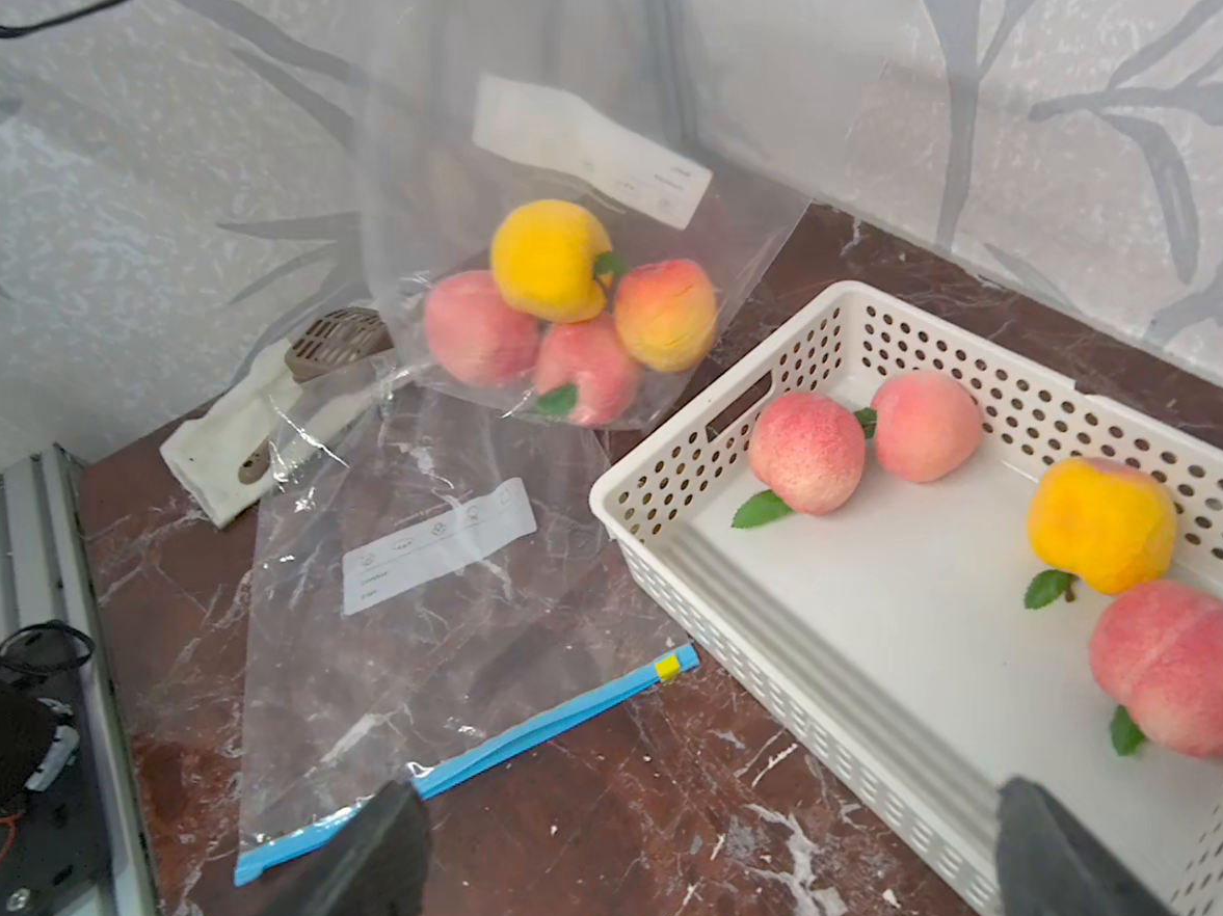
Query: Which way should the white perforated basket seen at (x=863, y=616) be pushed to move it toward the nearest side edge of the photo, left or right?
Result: right
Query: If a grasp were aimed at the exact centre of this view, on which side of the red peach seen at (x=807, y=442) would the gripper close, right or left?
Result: left
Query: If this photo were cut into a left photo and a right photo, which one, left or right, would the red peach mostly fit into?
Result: right
